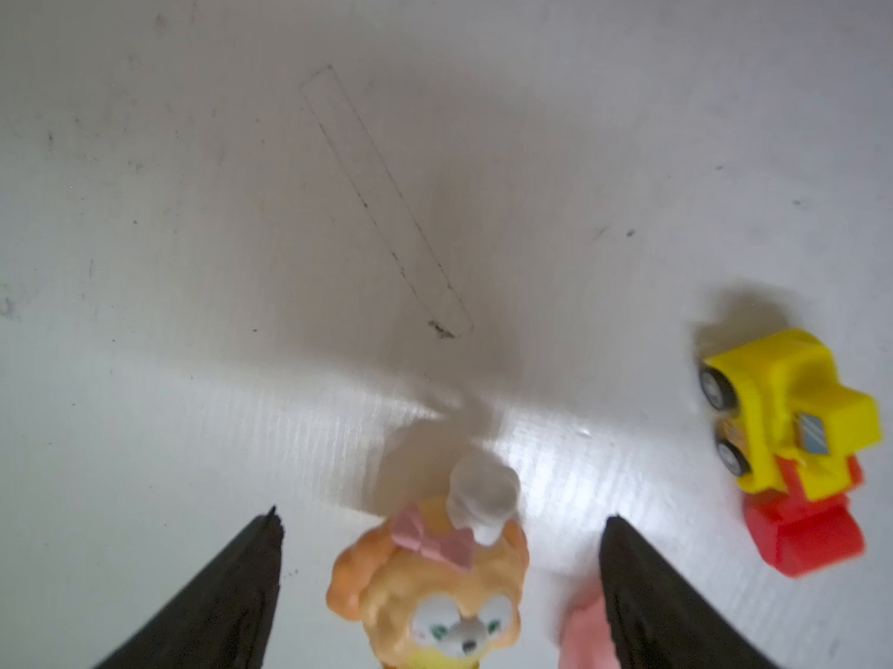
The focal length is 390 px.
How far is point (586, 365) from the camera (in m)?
0.13
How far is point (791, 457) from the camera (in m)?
0.11
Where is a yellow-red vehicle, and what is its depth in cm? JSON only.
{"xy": [781, 428], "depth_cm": 10.9}
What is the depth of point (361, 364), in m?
0.14
